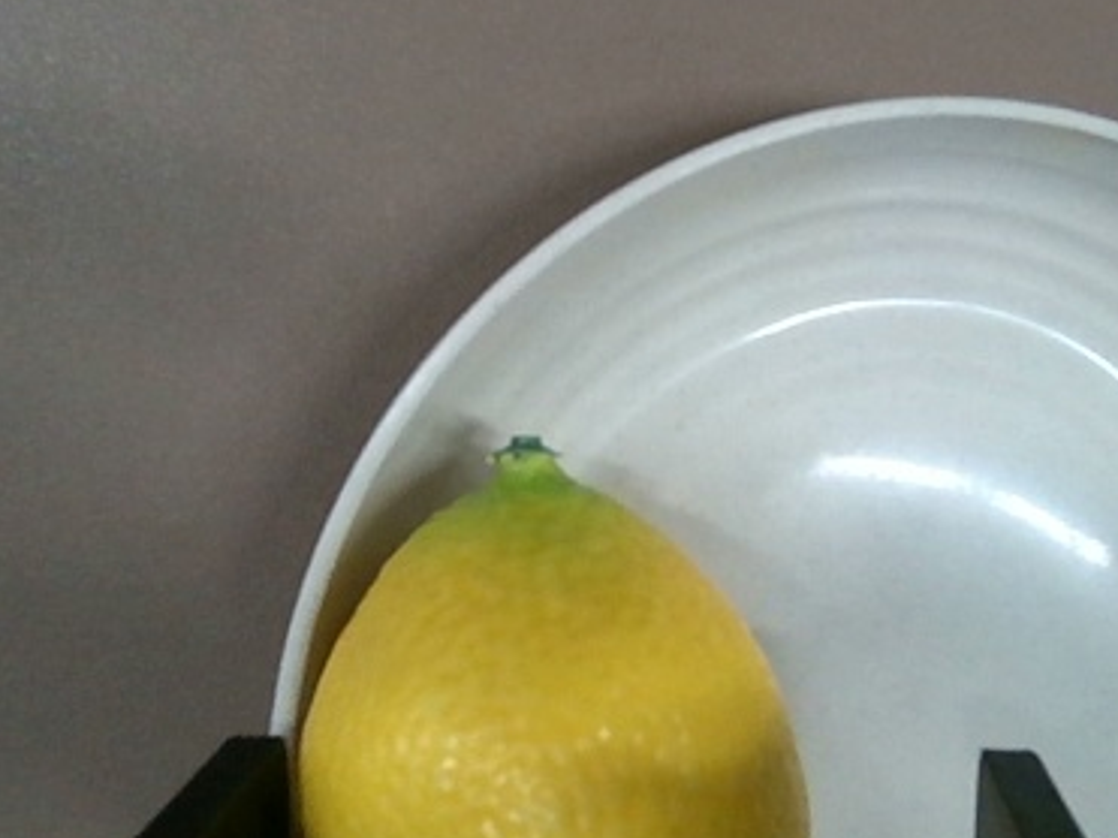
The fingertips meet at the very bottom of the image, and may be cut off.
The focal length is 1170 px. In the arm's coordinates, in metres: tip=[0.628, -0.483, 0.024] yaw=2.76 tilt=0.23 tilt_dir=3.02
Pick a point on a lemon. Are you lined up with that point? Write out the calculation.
Lemon: at (555, 794)
Where the gripper would land: (635, 804)
Offset right in the image ≈ -0.014 m
Offset up in the image ≈ 0.015 m
Image right, in the arm's axes = (cos(yaw), sin(yaw)) = (cos(2.76), sin(2.76)) = (-0.928, 0.372)
Image up, in the arm's axes = (-sin(yaw), cos(yaw)) = (-0.372, -0.928)
Move = offset right × image right + offset up × image up = -0.014 × (-0.928, 0.372) + 0.015 × (-0.372, -0.928) = (0.007, -0.019) m
Target = tip + move = (0.628, -0.483) + (0.007, -0.019) = (0.635, -0.502) m
Length of the move = √(0.007² + (-0.019)²) = 0.02025 m
Lined up (within 0.02 m)? 0.02025 ≥ 0.02, so no
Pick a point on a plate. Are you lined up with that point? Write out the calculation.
Plate: at (1050, 453)
Where the gripper would land: (635, 804)
Offset right in the image ≈ 0.072 m
Offset up in the image ≈ 0.045 m
Image right, in the arm's axes = (cos(yaw), sin(yaw)) = (cos(2.76), sin(2.76)) = (-0.928, 0.372)
Image up, in the arm's axes = (-sin(yaw), cos(yaw)) = (-0.372, -0.928)
Move = offset right × image right + offset up × image up = 0.072 × (-0.928, 0.372) + 0.045 × (-0.372, -0.928) = (-0.084, -0.015) m
Target = tip + move = (0.628, -0.483) + (-0.084, -0.015) = (0.544, -0.498) m
Length of the move = √((-0.084)² + (-0.015)²) = 0.085 m
Lined up (within 0.02 m)? 0.085 ≥ 0.02, so no
